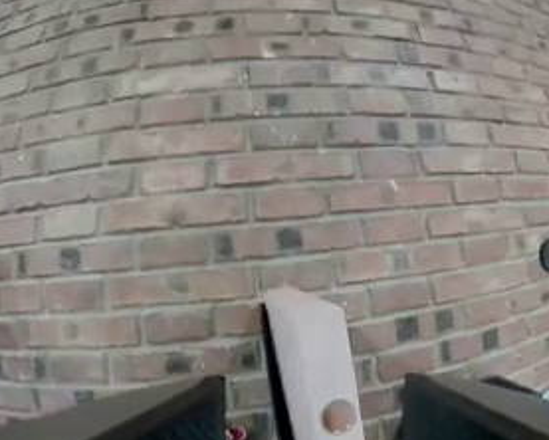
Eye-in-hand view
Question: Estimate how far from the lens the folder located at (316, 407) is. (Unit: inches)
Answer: 7.9

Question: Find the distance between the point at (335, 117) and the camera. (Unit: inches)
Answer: 20.0

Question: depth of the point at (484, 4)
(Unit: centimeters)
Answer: 57.4

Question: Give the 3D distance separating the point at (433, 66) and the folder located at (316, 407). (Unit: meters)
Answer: 0.649

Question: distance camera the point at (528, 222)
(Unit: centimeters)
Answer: 49.3

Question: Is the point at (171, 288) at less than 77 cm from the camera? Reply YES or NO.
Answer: YES

